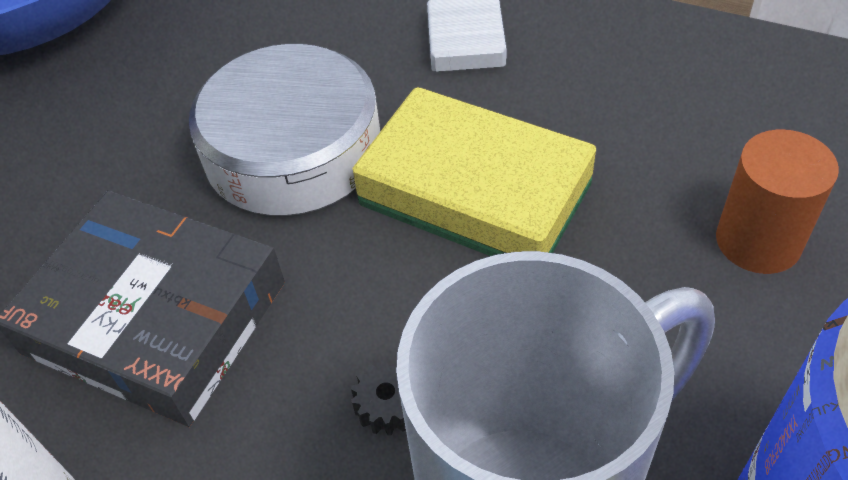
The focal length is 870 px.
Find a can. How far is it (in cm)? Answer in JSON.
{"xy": [284, 128], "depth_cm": 38.2}
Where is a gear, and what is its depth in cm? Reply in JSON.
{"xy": [373, 402], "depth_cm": 32.5}
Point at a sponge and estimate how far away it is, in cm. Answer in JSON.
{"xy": [474, 175], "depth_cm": 37.1}
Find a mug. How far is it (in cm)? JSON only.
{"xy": [543, 371], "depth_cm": 28.5}
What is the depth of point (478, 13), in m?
0.456
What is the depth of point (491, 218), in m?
0.357
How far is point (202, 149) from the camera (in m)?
0.382
